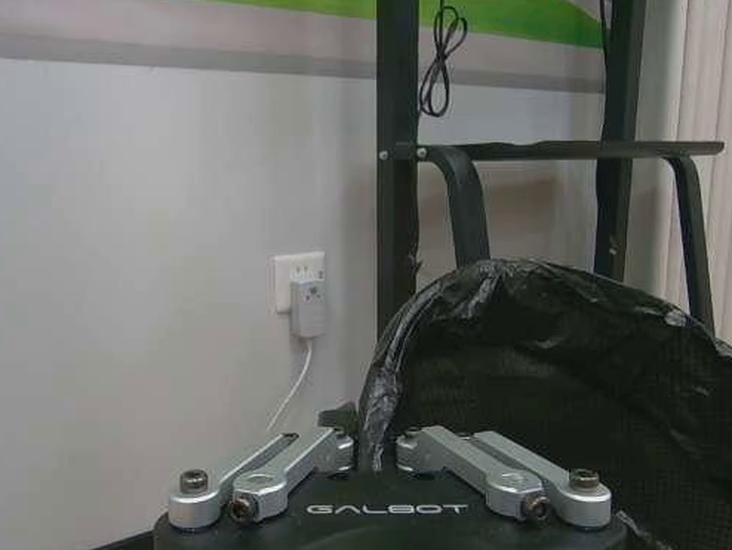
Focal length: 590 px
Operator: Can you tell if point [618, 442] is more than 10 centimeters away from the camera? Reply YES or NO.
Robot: YES.
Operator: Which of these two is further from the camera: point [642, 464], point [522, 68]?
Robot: It would be point [522, 68].
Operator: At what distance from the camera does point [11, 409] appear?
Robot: I'd estimate 68.4 centimeters.
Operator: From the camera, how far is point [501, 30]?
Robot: I'd estimate 102.5 centimeters.
